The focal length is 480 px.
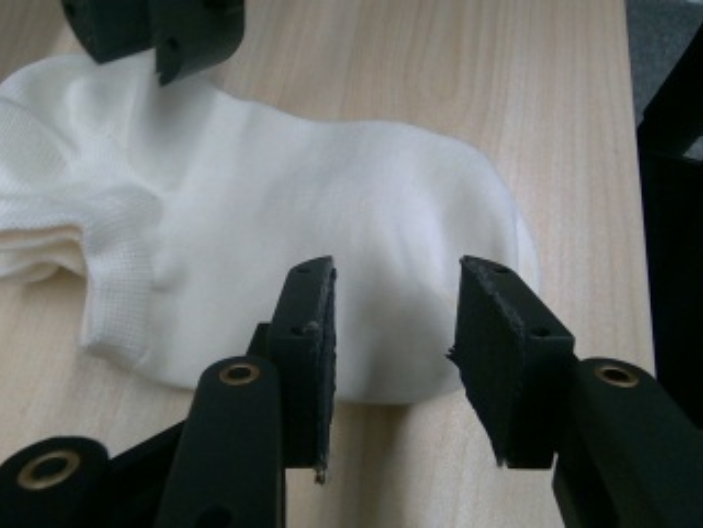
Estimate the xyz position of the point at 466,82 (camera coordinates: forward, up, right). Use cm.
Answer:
(16.9, 6.4, 4.1)

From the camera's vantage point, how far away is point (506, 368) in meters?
0.076

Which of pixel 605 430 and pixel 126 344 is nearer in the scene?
pixel 605 430

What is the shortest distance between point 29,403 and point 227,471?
10.0 centimetres

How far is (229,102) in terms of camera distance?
157mm

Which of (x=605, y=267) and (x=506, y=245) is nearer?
(x=506, y=245)

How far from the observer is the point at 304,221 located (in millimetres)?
143

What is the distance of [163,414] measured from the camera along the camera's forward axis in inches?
4.87

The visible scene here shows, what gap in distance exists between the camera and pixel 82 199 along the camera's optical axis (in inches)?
4.94

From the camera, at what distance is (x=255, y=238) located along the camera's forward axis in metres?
0.142

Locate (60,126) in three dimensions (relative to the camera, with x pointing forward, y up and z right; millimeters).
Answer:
(139, 40, -85)

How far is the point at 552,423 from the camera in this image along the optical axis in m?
0.074

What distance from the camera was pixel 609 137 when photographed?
0.547 feet

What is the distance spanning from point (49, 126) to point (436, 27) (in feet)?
0.438

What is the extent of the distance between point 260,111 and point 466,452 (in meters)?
0.121

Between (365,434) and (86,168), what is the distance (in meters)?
0.111

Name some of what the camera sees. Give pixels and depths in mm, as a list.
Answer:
- sock [330, 199]: 142 mm

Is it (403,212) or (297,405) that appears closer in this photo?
(297,405)
